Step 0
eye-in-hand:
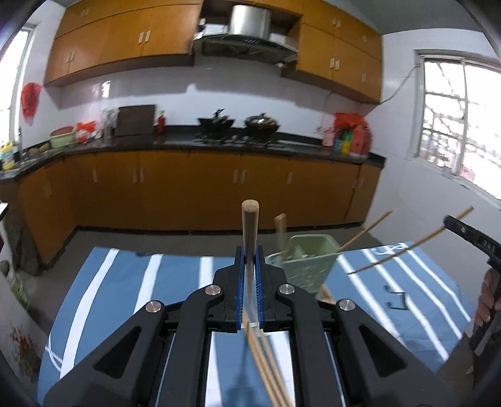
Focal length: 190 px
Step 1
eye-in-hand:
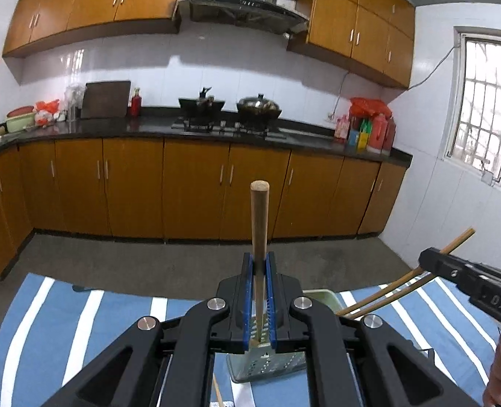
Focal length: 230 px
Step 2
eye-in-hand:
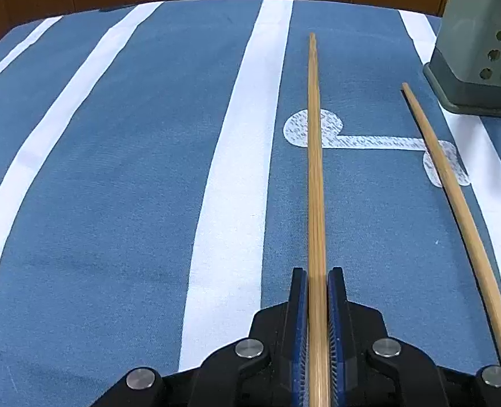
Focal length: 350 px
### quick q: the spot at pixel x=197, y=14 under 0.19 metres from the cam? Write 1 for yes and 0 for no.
0

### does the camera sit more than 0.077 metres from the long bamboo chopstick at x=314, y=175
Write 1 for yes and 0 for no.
1

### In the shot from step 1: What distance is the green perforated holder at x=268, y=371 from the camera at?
The depth at the green perforated holder at x=268, y=371 is 0.26 metres.

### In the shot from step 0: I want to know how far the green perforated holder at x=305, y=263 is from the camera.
The distance between the lens and the green perforated holder at x=305, y=263 is 0.31 metres.

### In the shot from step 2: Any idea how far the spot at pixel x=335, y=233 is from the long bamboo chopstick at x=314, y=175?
The estimated distance from the long bamboo chopstick at x=314, y=175 to the spot at pixel x=335, y=233 is 0.03 metres.

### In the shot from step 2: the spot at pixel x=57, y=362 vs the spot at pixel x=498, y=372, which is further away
Ranking the spot at pixel x=57, y=362 and the spot at pixel x=498, y=372 by depth, the farther comes out as the spot at pixel x=57, y=362.

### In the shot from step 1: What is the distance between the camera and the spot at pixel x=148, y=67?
The z-distance from the camera to the spot at pixel x=148, y=67 is 1.37 metres.

